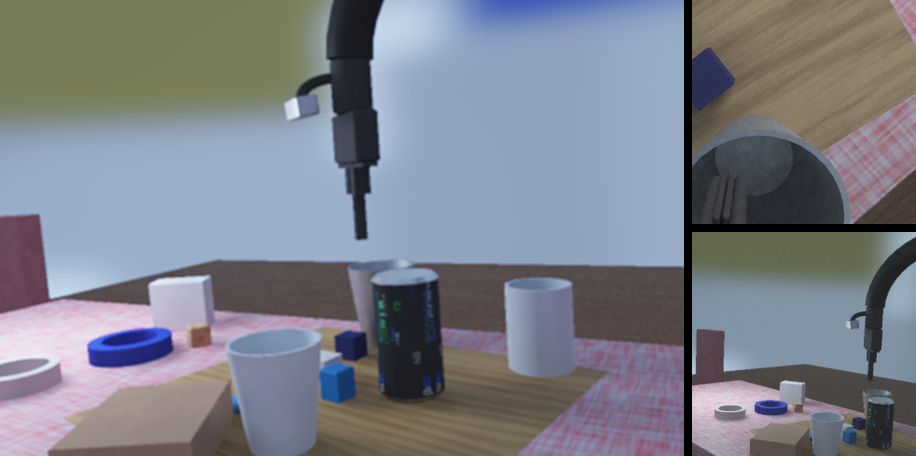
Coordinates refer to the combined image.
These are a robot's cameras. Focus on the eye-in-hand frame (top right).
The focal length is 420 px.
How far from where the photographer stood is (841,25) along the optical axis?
0.294 m

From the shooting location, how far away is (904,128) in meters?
0.314

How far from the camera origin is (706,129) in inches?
11.59

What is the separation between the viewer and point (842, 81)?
0.989 feet

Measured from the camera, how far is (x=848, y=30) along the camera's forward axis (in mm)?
295

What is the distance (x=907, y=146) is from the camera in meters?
0.317

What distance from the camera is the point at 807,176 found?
10.57 inches
